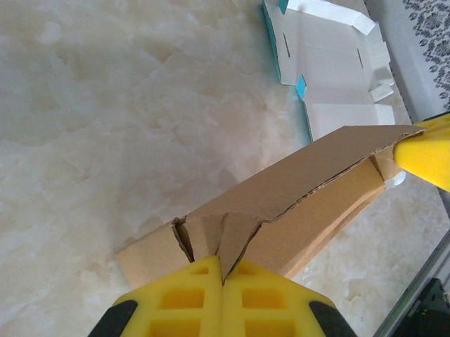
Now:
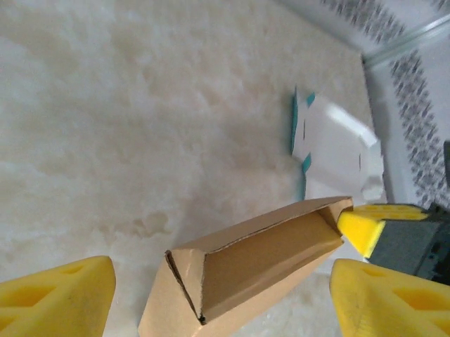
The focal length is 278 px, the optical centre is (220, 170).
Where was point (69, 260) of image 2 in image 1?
[69, 317]
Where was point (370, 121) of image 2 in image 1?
[360, 1]
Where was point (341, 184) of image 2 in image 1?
[345, 94]
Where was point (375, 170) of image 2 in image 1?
[379, 62]
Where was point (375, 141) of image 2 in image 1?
[373, 25]
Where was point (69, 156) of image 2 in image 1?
[10, 204]
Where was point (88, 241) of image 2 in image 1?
[80, 287]
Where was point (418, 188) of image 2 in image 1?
[431, 62]
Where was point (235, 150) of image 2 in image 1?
[212, 106]
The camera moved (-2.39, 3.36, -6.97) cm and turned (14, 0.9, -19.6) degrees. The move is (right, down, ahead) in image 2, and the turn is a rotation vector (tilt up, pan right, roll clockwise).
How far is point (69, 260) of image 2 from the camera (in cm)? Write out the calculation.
In image 1: (69, 317)
Lens distortion: small
Corrected for the turn = (69, 317) rotated by (-14, -0.9, 19.6) degrees = (-21, 344)
Parallax in x = -21 - 69 = -90 px
Pixels from centre = -21 - 220 = -241 px
Depth = (focal length * move right - pixels from centre * move ahead) / parallax = (278 * (-2.39) - (-241) * (-6.97)) / (-90) = (-664.42 - 1679.77) / (-90) = -2344.19 / (-90) = 26.0 cm
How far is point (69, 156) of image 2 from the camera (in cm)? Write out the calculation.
In image 1: (10, 204)
Lens distortion: small
Corrected for the turn = (10, 204) rotated by (-14, -0.9, 19.6) degrees = (-14, 197)
Parallax in x = -14 - 69 = -83 px
Pixels from centre = -14 - 220 = -234 px
Depth = (focal length * move right - pixels from centre * move ahead) / parallax = (278 * (-2.39) - (-234) * (-6.97)) / (-83) = (-664.42 - 1630.98) / (-83) = -2295.4 / (-83) = 27.7 cm
